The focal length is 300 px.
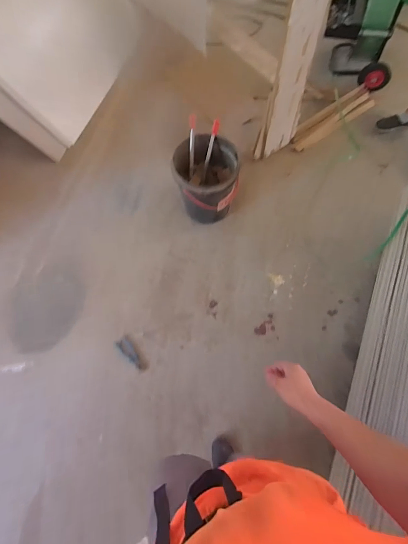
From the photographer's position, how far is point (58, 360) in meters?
1.521

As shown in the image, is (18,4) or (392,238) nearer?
(392,238)

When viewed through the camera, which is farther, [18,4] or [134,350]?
[18,4]

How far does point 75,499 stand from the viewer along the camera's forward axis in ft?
4.392

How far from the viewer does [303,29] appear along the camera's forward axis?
124.1cm

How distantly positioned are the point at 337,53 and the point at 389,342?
2142mm

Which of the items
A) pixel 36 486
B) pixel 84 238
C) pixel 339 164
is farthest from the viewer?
pixel 339 164

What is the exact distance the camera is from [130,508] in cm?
130.9

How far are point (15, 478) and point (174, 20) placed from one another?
2.547 meters

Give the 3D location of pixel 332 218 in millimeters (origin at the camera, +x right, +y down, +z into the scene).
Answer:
(784, -330, 1814)

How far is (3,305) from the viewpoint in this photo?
1607 mm

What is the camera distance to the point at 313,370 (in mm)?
1477

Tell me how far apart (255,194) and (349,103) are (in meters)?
1.029

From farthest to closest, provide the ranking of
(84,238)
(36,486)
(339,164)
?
1. (339,164)
2. (84,238)
3. (36,486)

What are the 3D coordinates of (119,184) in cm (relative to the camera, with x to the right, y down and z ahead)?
(-52.8, -55.0, 189.8)

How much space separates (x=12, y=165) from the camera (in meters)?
1.928

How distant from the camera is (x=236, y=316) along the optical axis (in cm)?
160.1

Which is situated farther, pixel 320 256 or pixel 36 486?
pixel 320 256

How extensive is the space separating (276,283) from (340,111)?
1370mm

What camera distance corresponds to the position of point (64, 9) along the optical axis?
1906mm

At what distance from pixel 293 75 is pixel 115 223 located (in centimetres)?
120.9

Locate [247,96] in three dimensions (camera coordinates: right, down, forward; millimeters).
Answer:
(287, -1142, 1916)

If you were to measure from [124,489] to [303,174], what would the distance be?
74.52 inches
